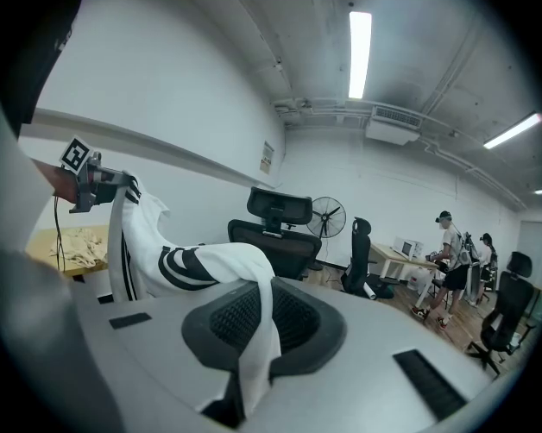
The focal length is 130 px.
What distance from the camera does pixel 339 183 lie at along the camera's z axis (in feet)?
8.498

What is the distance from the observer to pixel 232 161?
64.56 inches

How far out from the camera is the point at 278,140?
8.808ft

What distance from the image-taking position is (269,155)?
2.534 metres

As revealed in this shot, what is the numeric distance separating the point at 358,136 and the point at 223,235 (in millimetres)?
3431

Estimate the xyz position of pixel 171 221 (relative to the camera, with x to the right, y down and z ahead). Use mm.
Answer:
(-1059, 56, 1196)

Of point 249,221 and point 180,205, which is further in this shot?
point 249,221

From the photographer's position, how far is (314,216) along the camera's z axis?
2544 millimetres

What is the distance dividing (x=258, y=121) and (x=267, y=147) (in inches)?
21.56

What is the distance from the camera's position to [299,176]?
9.566 feet

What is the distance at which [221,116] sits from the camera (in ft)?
4.123

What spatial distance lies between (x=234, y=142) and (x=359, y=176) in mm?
2532

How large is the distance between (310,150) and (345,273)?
2.629m

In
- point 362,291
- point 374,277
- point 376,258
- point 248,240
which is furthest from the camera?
point 376,258

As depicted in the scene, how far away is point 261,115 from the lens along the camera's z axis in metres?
1.911

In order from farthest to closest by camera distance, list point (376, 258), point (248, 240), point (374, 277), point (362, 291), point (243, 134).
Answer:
point (376, 258) → point (243, 134) → point (374, 277) → point (362, 291) → point (248, 240)

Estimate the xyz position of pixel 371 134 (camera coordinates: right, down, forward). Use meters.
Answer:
(2.025, -1.646, 1.968)

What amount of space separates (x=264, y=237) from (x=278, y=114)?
2.925 meters

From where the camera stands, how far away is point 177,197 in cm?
121.4

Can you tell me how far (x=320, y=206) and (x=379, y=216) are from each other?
1.330 m

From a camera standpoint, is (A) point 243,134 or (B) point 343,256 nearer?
(A) point 243,134

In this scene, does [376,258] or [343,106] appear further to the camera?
[376,258]

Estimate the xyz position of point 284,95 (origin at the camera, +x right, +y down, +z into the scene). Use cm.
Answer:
(24.6, -222.7, 186.7)
